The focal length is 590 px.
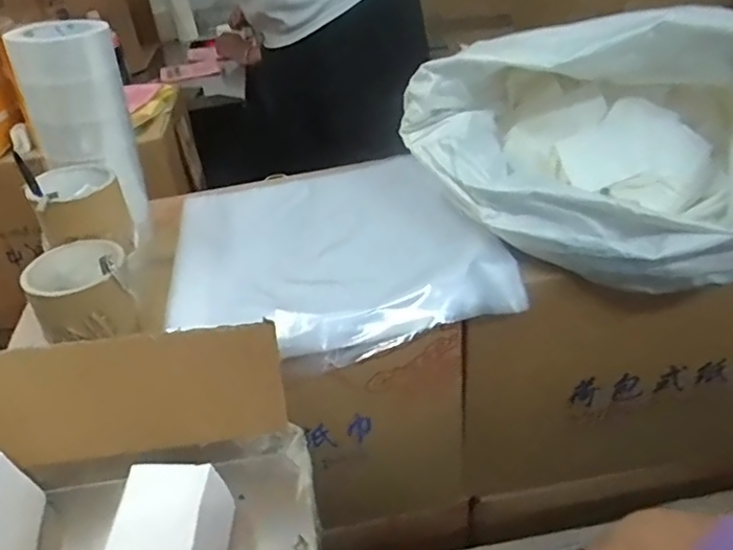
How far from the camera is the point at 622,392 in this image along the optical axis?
2.506 feet

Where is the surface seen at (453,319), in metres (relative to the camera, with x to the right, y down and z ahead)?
(0.090, 0.047, 0.639)

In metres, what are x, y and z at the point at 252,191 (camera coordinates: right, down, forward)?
(-0.170, -0.122, 0.860)

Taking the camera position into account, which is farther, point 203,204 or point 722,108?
point 203,204

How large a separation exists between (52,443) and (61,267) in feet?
0.618

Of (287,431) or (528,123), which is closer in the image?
(287,431)

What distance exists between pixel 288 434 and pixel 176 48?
1931 millimetres

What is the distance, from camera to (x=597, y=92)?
0.686m

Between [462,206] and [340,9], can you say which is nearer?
[462,206]

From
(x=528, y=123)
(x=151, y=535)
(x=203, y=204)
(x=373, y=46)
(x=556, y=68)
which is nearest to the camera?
(x=151, y=535)

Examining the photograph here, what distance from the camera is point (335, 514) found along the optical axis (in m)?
0.791

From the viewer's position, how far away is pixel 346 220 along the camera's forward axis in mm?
750

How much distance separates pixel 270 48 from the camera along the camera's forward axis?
1.363 meters

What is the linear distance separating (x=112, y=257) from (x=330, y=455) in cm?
35.7

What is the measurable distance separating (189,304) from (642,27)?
533 mm

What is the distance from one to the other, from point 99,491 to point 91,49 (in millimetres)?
482

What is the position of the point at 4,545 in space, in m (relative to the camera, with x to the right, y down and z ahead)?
(-0.279, 0.208, 0.439)

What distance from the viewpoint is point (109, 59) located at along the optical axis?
2.223 ft

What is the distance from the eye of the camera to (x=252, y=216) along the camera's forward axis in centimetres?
79.2

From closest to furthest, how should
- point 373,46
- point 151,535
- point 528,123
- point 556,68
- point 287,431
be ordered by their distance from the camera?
point 151,535 < point 287,431 < point 556,68 < point 528,123 < point 373,46

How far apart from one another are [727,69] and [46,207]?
0.685m

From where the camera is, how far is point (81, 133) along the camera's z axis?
0.687m

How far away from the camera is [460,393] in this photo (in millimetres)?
736
